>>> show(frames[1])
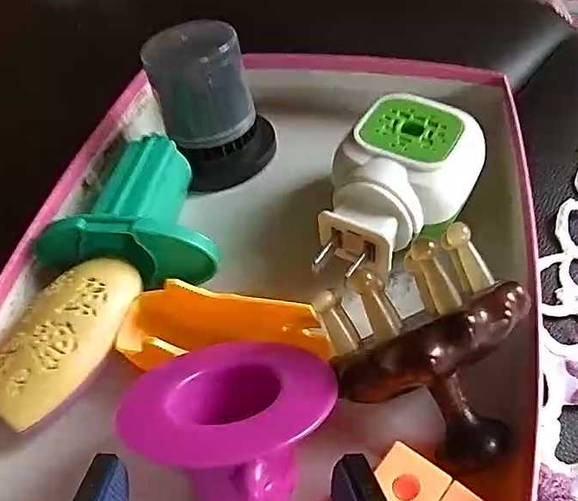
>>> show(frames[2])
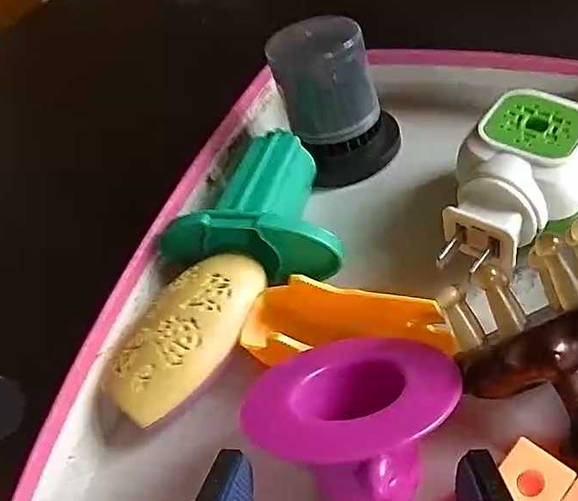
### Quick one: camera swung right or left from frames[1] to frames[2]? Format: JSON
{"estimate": "left"}

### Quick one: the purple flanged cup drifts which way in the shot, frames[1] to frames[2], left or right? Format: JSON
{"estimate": "right"}

